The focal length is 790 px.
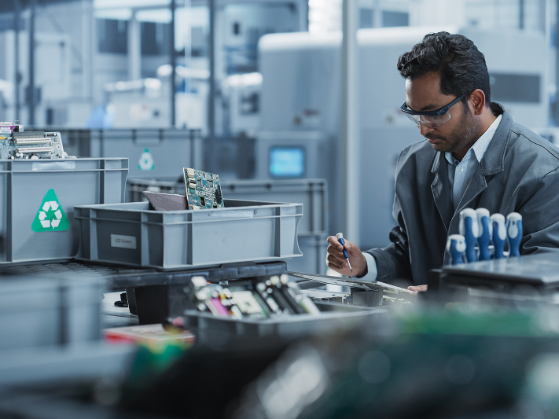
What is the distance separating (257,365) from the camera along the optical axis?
0.80 m

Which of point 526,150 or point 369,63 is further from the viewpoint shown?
point 369,63

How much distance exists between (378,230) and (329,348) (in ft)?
19.1

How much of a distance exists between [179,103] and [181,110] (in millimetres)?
69

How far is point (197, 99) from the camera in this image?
7.72 m

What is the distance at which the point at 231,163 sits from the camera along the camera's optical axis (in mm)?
7333

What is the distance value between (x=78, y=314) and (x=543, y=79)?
18.9ft

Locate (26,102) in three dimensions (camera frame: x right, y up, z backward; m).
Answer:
(-2.59, 1.10, -8.25)

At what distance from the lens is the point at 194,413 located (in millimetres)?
749

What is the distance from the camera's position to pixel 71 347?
98 cm

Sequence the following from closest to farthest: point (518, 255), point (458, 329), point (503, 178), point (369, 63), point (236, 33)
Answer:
point (458, 329)
point (518, 255)
point (503, 178)
point (369, 63)
point (236, 33)

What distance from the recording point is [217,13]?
7.86 m

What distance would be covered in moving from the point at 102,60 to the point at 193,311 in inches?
291

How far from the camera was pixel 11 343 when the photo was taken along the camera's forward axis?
38.3 inches

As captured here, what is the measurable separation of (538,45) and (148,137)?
11.1 ft

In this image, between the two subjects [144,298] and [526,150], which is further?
[526,150]

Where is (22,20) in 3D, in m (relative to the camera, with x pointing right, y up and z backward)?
(-2.70, 1.99, -8.48)

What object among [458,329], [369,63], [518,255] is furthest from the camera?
[369,63]

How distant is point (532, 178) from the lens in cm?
202

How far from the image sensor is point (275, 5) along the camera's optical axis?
7647 millimetres

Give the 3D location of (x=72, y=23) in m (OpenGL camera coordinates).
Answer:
(-2.19, 1.97, -8.53)

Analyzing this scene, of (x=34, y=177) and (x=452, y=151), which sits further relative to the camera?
(x=452, y=151)

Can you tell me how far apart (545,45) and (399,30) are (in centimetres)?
118
